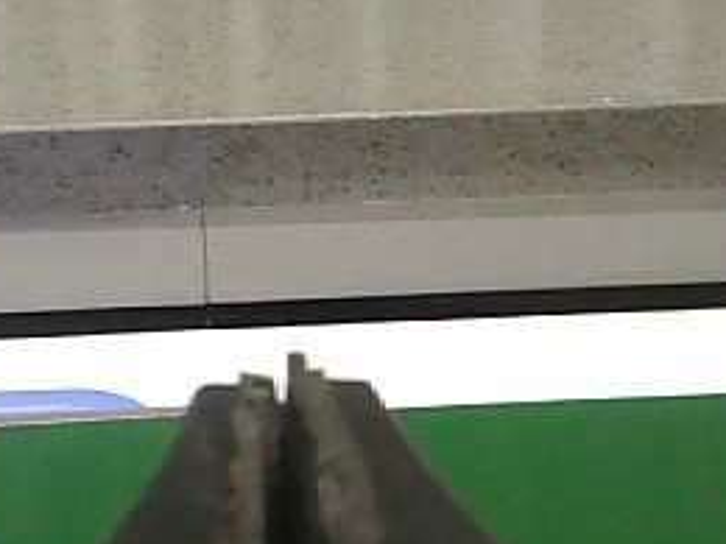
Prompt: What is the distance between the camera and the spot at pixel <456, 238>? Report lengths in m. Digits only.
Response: 0.58

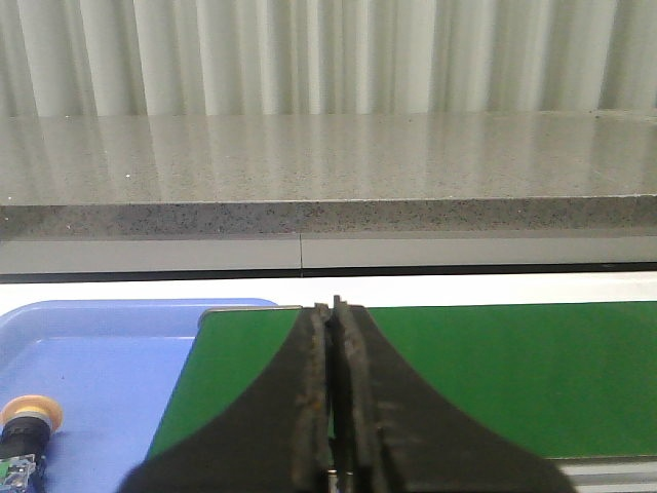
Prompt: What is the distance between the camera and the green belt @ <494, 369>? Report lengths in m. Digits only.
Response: 0.32

